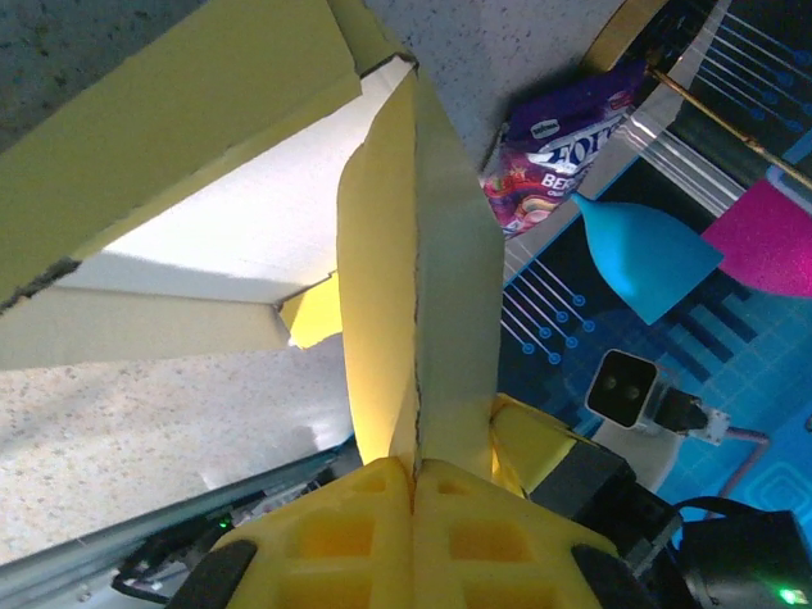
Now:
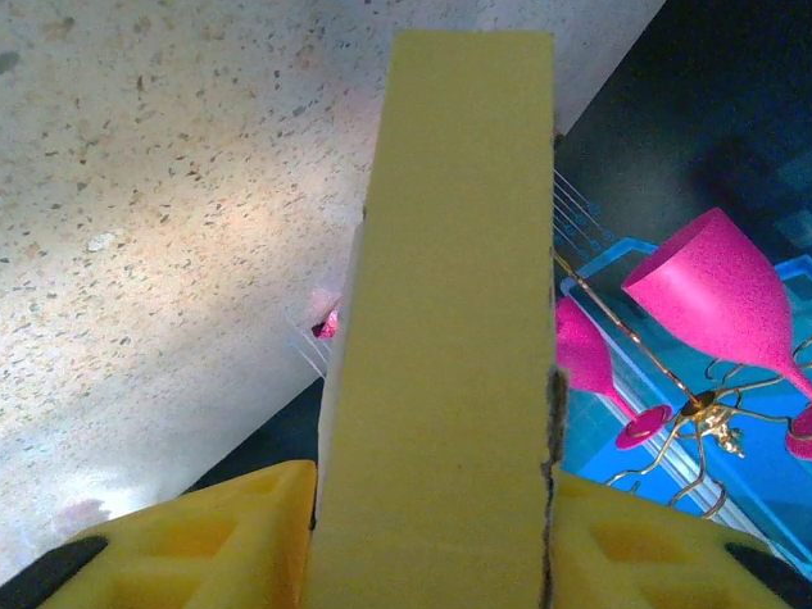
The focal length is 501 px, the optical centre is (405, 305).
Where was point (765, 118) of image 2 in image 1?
out of view
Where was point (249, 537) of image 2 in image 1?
on the gripper
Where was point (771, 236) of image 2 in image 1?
out of view
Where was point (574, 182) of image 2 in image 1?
[770, 29]
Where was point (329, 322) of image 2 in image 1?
hidden
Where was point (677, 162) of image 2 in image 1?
out of view
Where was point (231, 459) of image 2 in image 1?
hidden
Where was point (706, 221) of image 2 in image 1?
out of view
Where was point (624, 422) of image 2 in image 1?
out of view
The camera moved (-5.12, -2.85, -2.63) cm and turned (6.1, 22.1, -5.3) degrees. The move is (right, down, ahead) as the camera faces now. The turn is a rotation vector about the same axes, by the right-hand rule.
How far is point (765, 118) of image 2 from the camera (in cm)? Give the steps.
Match in image 1: out of view, so can't triangulate
Depth ≈ 40.0 cm
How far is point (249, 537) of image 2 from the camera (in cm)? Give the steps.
Match in image 1: it moves with the camera, so can't triangulate
Depth ≈ 6.4 cm
